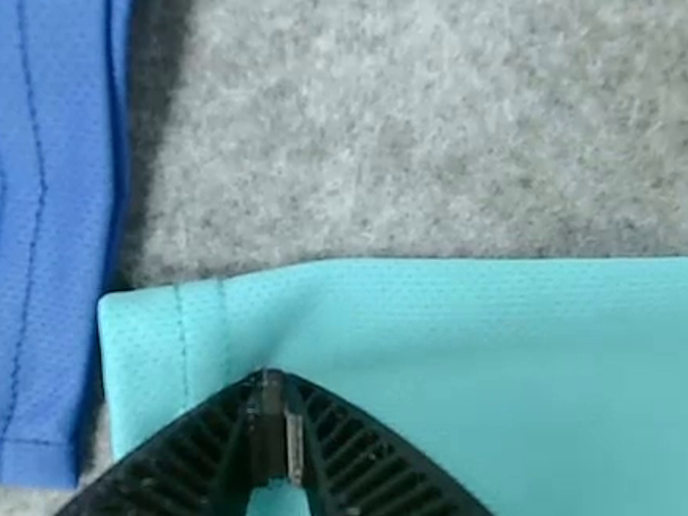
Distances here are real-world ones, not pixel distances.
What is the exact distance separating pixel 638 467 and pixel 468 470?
2.9cm

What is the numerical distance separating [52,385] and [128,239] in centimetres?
2.6

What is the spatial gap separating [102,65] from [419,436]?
0.08 meters

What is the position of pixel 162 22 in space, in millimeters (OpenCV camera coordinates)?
(-29, -37, 114)

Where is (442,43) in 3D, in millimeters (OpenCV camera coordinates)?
(16, -34, 117)

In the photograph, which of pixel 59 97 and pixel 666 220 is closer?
pixel 59 97

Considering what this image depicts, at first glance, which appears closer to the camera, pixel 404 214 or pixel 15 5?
pixel 15 5

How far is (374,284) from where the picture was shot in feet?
0.39

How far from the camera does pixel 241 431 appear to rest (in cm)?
10.3

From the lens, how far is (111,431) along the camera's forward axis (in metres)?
0.12

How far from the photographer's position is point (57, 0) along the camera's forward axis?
0.326ft

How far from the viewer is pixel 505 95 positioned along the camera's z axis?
0.12 m

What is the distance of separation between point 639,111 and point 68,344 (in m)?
0.10

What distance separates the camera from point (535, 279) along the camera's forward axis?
0.12m

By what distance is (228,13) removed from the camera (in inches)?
4.50

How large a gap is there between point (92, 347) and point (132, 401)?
1.1cm

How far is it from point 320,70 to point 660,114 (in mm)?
56

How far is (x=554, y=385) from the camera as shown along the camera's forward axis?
12.3 cm

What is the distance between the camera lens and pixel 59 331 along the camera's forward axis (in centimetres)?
11.2

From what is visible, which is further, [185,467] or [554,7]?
[554,7]

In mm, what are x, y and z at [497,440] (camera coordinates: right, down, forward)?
(26, 31, 123)
